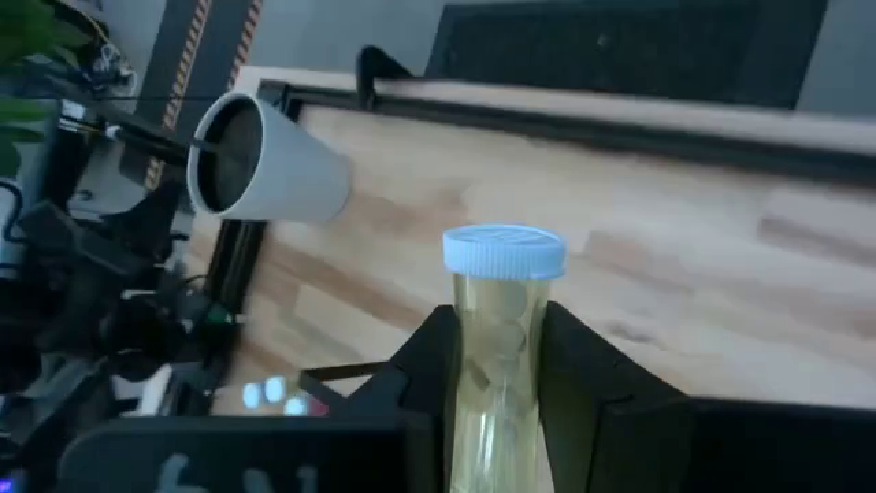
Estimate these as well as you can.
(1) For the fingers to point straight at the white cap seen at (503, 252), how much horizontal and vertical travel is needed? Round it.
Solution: Adjust 0 centimetres to the right and 2 centimetres up.
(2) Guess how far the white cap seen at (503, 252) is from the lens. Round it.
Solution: Approximately 9 centimetres.
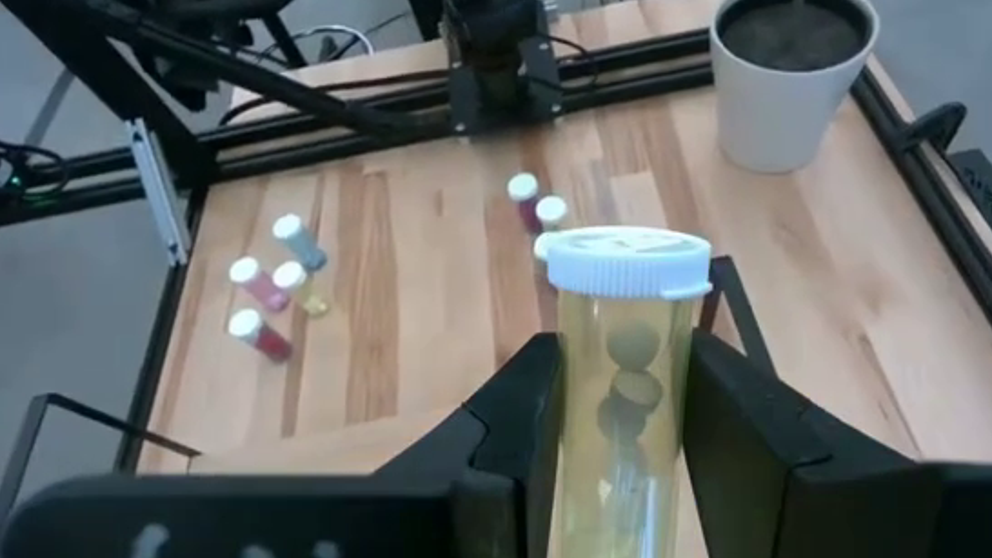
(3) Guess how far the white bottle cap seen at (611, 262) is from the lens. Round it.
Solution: Approximately 9 centimetres.
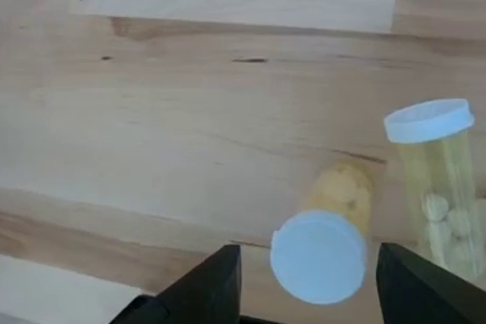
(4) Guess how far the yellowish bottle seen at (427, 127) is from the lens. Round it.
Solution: Approximately 14 centimetres.
